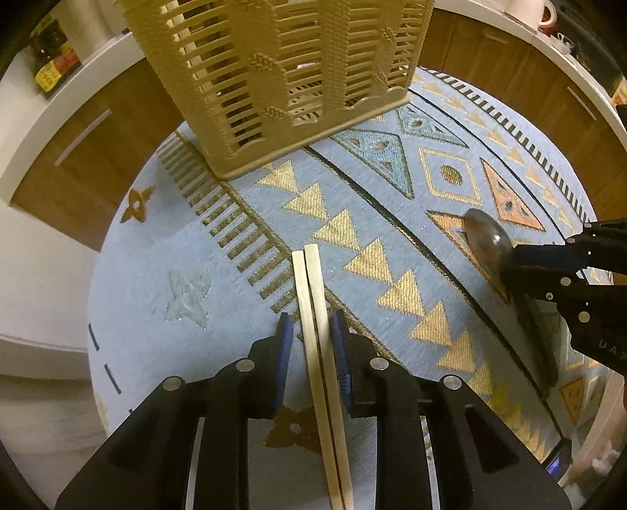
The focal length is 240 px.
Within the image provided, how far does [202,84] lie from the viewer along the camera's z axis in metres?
0.085

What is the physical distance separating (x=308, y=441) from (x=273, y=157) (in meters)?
0.185

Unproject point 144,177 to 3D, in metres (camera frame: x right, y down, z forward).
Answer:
(-0.152, -0.074, 0.169)

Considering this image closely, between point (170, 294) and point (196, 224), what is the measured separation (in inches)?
2.01

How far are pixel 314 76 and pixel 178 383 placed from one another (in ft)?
0.530

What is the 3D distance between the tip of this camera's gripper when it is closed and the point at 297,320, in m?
0.009

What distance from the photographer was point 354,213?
0.481 feet

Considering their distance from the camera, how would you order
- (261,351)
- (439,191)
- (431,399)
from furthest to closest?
1. (439,191)
2. (261,351)
3. (431,399)

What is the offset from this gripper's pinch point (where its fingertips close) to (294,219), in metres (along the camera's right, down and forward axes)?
(-0.012, -0.060, 0.017)

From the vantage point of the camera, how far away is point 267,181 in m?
0.157

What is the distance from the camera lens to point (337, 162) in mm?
158

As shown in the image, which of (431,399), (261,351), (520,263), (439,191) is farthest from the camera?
(439,191)

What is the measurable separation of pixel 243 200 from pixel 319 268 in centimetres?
6.9

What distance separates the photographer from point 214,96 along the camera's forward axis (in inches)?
3.77

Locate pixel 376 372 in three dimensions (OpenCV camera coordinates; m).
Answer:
(0.021, 0.038, 0.074)

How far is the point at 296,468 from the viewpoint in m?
0.106

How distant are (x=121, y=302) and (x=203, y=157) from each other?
0.432 ft

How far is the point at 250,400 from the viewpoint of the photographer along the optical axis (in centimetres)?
6.4

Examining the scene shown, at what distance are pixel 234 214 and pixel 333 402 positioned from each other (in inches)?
5.13

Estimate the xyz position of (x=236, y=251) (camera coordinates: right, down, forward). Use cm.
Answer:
(-4.7, -0.6, 14.4)

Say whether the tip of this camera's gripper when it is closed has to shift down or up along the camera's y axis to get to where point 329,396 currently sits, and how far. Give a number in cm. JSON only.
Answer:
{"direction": "down", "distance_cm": 4.0}

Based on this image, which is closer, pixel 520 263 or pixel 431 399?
pixel 431 399

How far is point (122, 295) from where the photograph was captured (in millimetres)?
141

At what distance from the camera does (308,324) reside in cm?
12.8

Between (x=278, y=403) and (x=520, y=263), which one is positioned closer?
(x=278, y=403)

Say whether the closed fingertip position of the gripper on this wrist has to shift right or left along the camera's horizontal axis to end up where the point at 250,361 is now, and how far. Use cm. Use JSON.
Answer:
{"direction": "left", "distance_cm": 2.2}

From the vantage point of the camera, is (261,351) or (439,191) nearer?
(261,351)
